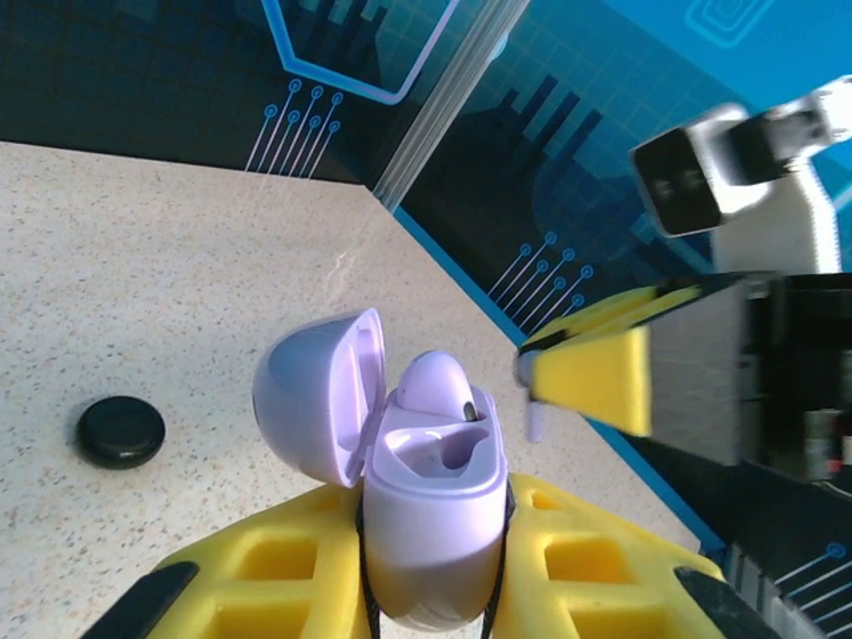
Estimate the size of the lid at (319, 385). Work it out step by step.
True span ≈ 2.4 cm
Opposite edges: (319, 321), (319, 479)
Span in the image = 479 − 321 = 158 px
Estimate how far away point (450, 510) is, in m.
0.063
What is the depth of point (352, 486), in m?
0.073
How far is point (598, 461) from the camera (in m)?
0.631
